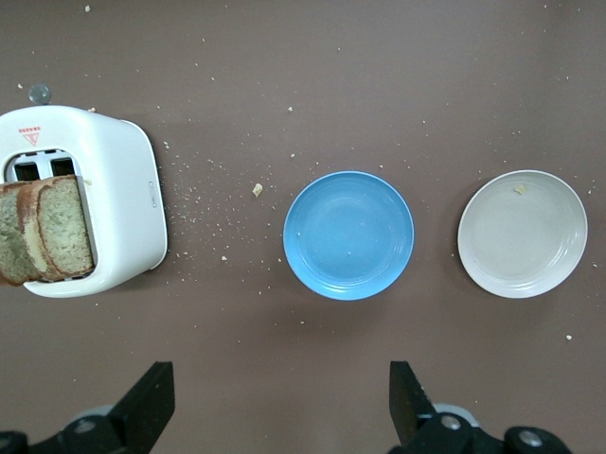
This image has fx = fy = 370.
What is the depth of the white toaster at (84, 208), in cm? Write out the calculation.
Real span: about 21.3 cm
Edge pixels: (66, 107), (99, 292)
Apparent span = sqrt((99 - 66)^2 + (292 - 107)^2) = 188 px
Depth = focal length * real span / apparent span = 370 * 21.3 / 188 = 41.9 cm
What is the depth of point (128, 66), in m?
0.55
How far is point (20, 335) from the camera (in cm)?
60.5
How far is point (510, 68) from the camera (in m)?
0.54
